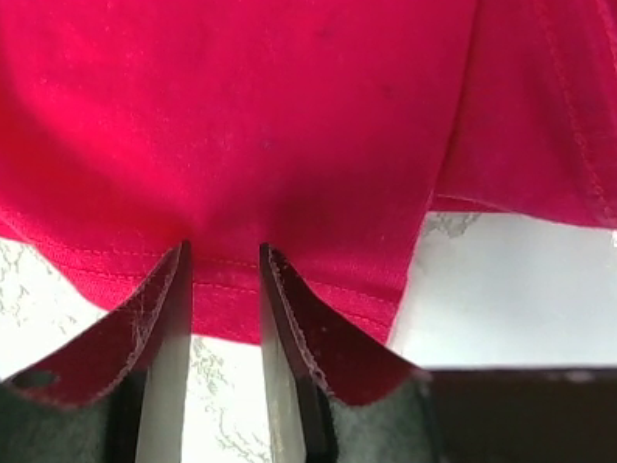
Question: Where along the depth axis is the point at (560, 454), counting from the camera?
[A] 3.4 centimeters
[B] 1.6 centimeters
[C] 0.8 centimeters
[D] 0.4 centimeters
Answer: [A] 3.4 centimeters

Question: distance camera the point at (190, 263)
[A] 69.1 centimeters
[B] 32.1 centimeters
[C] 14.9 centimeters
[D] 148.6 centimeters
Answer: [C] 14.9 centimeters

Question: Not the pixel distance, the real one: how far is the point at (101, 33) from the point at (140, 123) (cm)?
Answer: 2.3 centimeters

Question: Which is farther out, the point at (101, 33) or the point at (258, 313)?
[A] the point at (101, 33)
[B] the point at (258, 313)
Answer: [B] the point at (258, 313)

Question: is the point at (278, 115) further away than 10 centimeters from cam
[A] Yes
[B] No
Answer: [A] Yes

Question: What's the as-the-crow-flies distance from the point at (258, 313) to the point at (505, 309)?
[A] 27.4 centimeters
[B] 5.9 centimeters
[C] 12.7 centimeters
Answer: [B] 5.9 centimeters

